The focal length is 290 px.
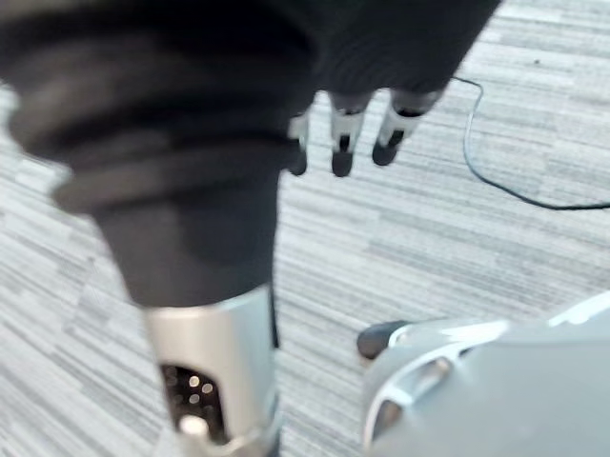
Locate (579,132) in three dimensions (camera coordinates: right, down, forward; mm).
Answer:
(485, -184, 484)

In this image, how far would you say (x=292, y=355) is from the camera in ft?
1.907

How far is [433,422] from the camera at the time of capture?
0.164m

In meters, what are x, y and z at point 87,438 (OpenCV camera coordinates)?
(-0.525, 0.500, 0.718)

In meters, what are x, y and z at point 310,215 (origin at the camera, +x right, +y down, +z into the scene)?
(0.030, -0.052, 0.612)

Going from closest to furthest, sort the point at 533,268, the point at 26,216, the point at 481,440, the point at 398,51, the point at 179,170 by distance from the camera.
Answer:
the point at 179,170, the point at 398,51, the point at 481,440, the point at 533,268, the point at 26,216

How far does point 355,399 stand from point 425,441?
0.417 meters

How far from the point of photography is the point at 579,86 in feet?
1.618

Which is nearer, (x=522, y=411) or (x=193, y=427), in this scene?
(x=193, y=427)

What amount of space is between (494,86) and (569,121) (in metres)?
0.140

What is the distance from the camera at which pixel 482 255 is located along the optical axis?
0.499m

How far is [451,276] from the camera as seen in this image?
50.7cm

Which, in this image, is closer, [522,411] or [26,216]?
[522,411]

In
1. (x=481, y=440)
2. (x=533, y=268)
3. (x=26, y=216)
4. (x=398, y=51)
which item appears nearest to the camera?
(x=398, y=51)

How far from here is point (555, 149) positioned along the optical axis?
492mm

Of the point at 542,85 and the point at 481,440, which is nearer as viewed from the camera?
the point at 481,440

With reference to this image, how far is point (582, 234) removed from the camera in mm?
462

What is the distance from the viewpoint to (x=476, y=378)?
0.171 meters

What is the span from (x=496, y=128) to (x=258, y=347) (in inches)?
25.12

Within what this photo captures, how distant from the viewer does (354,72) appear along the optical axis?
0.074 m

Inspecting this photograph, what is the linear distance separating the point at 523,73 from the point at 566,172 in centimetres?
20.2

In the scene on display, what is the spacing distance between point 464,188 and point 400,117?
47.7 centimetres

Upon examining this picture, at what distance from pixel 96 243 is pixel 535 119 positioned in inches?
41.92
